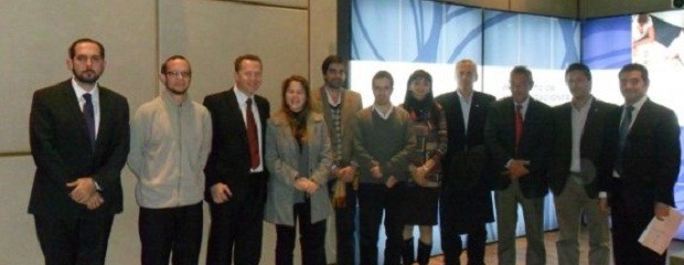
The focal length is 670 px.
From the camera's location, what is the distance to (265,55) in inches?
206

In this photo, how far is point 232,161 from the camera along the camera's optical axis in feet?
13.5

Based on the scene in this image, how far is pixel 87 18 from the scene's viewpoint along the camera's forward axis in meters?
4.36

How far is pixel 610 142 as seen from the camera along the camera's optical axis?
455cm

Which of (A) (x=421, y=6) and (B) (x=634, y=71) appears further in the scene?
(A) (x=421, y=6)

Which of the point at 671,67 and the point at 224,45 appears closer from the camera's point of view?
the point at 224,45

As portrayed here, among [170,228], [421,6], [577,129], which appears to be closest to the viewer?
[170,228]

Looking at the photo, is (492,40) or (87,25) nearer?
(87,25)

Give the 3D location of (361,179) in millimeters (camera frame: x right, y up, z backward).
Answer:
(135, -327, -4699)

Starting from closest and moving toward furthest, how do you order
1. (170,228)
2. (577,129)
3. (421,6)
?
1. (170,228)
2. (577,129)
3. (421,6)

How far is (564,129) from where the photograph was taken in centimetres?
473

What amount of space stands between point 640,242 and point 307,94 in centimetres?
233

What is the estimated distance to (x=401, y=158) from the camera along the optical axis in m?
4.62

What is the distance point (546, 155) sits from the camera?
4.77 metres

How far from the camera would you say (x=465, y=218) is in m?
4.94

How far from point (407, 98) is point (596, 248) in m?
1.73

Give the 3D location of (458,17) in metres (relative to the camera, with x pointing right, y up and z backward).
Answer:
(1.13, 1.12, -6.55)

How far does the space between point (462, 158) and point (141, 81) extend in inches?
93.1

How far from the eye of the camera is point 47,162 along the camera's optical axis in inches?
135

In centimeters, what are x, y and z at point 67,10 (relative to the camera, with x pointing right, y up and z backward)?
(-175, 78, -429)

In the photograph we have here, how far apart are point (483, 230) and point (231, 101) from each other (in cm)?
214

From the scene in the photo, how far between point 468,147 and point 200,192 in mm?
2087

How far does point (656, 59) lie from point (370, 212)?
4.06 meters
